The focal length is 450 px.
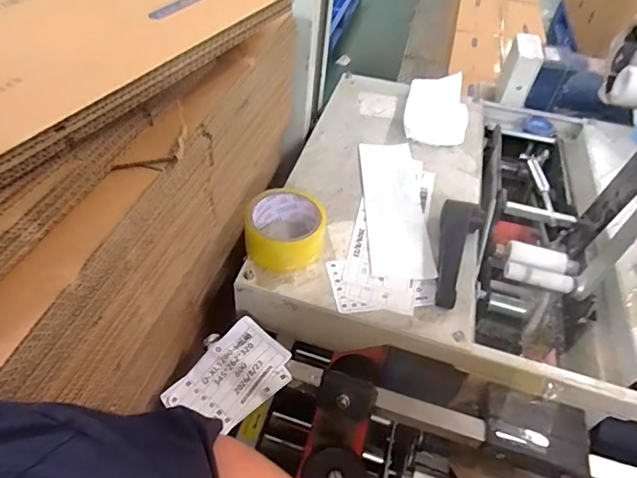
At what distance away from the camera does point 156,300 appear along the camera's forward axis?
16.59 inches

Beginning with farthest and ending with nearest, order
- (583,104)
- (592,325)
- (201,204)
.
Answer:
(583,104)
(592,325)
(201,204)

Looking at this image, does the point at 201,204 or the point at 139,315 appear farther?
the point at 201,204

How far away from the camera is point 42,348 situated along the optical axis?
26.6 cm

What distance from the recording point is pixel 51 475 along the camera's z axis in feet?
0.609

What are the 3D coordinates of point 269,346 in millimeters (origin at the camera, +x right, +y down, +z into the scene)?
(-57, 123, 520)

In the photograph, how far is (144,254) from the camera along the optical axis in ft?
1.200

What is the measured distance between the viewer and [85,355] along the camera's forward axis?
329mm

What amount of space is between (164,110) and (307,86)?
373 mm

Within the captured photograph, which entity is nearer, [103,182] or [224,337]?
[103,182]

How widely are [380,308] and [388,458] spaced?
48.8cm

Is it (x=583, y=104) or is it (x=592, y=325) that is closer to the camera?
(x=592, y=325)

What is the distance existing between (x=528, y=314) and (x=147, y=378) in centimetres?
47.8

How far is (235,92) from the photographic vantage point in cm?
44.6

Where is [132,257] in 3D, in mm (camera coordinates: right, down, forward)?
(-147, 14, 346)

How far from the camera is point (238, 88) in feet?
1.475

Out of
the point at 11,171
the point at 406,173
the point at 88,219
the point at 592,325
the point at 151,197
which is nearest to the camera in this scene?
the point at 11,171

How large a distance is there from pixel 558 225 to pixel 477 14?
125.3 cm

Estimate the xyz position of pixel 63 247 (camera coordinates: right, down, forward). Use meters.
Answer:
(-0.162, 0.005, 0.276)

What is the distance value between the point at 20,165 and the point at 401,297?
0.393 metres

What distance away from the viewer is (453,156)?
72.0 centimetres

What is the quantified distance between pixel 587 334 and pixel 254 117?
475 mm

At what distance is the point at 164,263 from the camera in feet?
1.353
